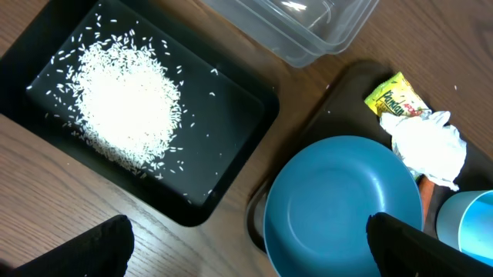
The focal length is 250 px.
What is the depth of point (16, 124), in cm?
28.9
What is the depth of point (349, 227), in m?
0.34
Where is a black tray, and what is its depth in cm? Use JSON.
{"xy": [233, 115], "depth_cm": 32.5}
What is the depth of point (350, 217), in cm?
34.0
